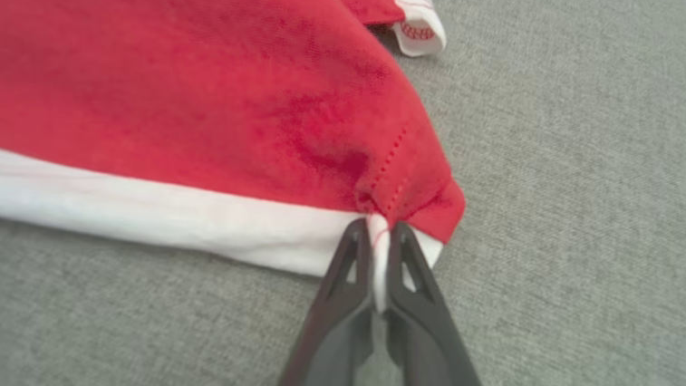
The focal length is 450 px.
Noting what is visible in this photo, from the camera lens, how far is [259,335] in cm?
10.0

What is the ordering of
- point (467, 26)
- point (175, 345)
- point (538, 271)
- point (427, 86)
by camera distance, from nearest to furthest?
1. point (175, 345)
2. point (538, 271)
3. point (427, 86)
4. point (467, 26)

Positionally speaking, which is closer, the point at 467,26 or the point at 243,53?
the point at 243,53

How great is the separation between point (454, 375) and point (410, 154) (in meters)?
0.054

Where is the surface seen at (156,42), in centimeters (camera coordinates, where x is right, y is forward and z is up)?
(-4.6, 11.1, 3.7)

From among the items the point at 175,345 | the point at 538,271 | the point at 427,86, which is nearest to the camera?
the point at 175,345

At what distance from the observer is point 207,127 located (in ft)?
0.365

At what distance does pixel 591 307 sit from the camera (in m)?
0.115

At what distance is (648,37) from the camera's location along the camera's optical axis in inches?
7.72

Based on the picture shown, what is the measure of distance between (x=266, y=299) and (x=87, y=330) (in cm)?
3.8

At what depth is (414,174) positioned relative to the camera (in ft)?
0.347

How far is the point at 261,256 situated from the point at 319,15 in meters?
0.059

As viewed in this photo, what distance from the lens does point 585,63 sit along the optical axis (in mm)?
173

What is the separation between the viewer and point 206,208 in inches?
4.22

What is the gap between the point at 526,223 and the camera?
12.6 cm

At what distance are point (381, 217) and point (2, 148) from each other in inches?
3.62

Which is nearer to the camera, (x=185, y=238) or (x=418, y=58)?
(x=185, y=238)

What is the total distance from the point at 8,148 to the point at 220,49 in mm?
56

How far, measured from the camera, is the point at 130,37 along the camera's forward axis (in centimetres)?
11.1

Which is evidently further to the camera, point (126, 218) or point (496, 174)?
point (496, 174)

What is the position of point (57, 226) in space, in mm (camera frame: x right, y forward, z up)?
(-65, 104, -8)

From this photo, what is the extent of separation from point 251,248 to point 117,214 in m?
0.031

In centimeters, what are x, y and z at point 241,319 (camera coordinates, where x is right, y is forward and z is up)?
(-2.3, 10.2, -2.9)
